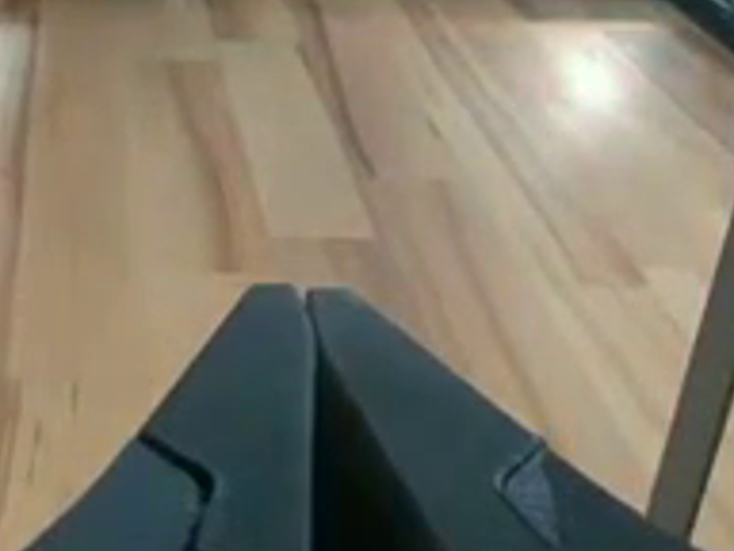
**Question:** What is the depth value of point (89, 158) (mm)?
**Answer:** 507

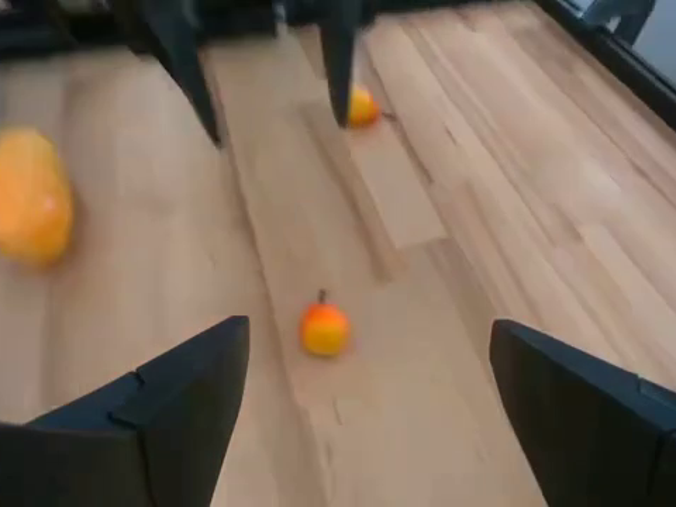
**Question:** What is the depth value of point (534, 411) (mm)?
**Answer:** 87

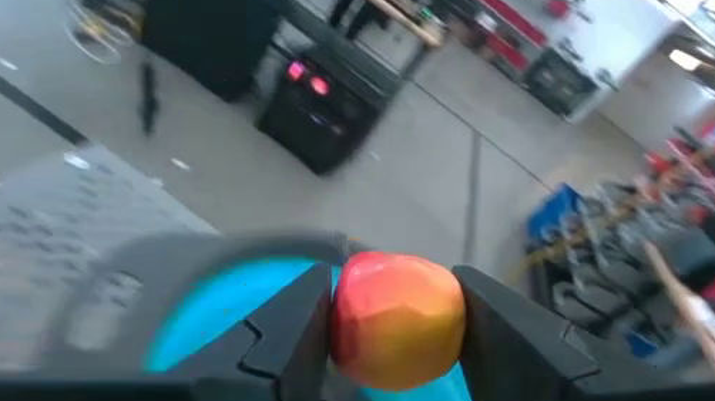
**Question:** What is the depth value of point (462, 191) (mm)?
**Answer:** 3441

